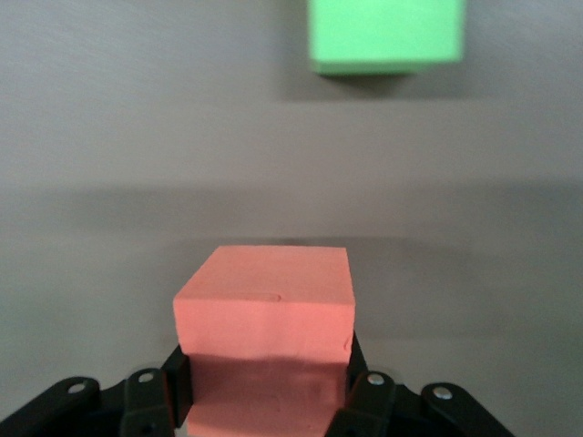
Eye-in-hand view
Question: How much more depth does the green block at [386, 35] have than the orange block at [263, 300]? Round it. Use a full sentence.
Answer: Subtracting the depth of the orange block at [263, 300] from that of the green block at [386, 35] gives 1 in.

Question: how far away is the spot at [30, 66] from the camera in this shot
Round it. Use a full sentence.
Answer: The z-distance from the camera to the spot at [30, 66] is 8 in.

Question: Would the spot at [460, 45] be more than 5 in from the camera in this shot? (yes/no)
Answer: yes

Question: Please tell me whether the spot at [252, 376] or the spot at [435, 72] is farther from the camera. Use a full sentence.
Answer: Between the spot at [252, 376] and the spot at [435, 72], the one lying at greater depth is the spot at [435, 72].

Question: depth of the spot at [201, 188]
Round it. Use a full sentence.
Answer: The range from the camera to the spot at [201, 188] is 9 in.

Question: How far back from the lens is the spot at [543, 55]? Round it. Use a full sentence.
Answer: By my estimate, the spot at [543, 55] is 8 in from the camera.

